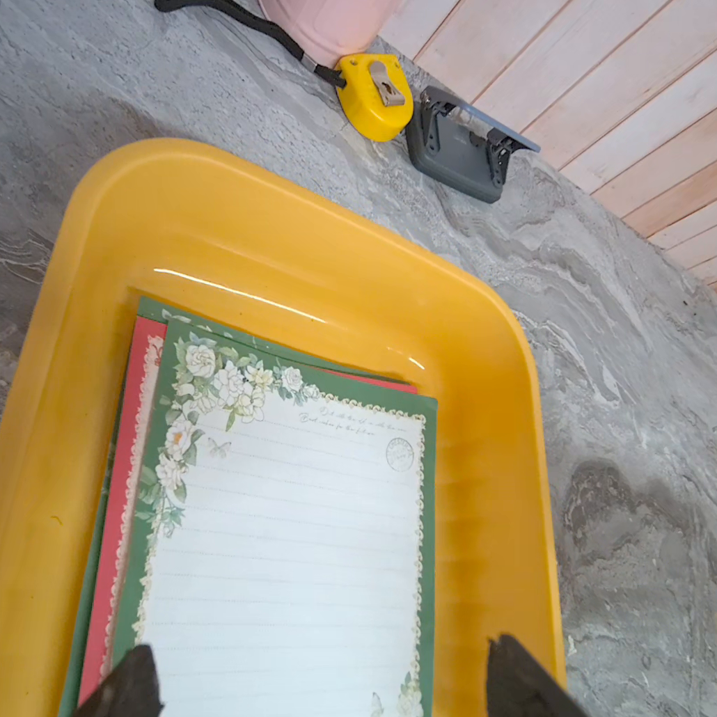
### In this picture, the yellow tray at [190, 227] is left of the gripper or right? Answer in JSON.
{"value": "left"}

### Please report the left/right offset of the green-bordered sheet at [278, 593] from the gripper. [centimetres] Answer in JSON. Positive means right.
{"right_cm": -2.2}

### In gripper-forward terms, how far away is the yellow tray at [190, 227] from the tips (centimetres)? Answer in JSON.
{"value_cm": 16.6}

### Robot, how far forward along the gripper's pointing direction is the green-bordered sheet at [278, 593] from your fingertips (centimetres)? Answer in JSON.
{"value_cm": 9.6}

